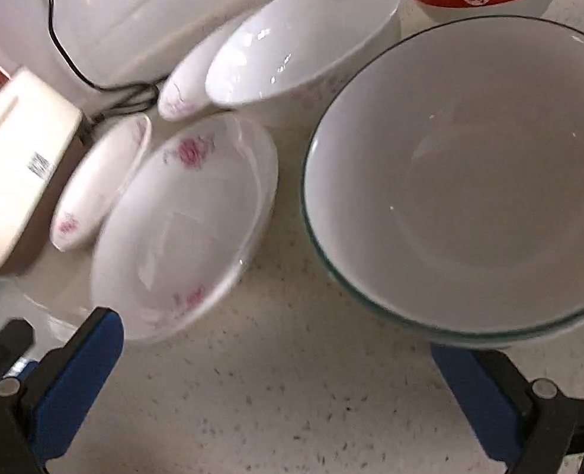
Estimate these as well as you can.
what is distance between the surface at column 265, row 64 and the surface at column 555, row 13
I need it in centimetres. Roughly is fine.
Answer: about 19 centimetres
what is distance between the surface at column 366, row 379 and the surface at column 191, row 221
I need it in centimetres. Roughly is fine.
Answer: about 15 centimetres
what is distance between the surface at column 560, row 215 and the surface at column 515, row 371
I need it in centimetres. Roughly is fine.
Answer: about 7 centimetres
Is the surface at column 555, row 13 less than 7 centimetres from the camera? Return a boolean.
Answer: false
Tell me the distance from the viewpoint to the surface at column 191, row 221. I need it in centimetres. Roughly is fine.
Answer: about 23 centimetres
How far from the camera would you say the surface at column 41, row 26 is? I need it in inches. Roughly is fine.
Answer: about 14 inches
